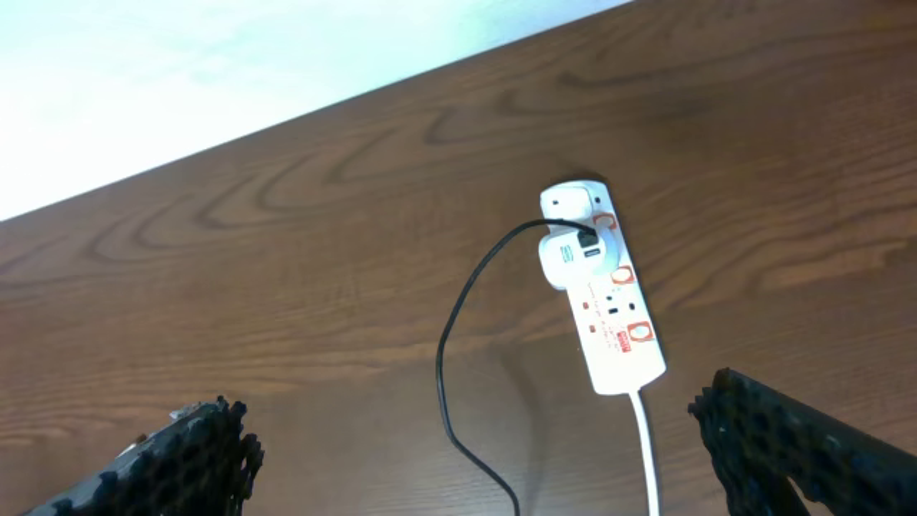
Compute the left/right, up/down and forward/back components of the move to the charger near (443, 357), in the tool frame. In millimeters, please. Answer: You'd move 14 millimetres to the left, 227 millimetres down and 327 millimetres forward.
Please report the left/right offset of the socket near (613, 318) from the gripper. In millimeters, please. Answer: Estimate: 145 millimetres to the right.
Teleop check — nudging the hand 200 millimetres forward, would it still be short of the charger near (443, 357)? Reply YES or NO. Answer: YES.
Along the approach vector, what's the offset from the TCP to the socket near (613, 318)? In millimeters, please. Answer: Close to 294 millimetres.
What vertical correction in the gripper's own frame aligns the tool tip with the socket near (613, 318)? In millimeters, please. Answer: The up/down offset of the socket near (613, 318) from the tool axis, in the tool frame, is 159 millimetres down.
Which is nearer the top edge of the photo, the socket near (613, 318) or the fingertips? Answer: The socket near (613, 318) is nearer the top of the photo than the fingertips.
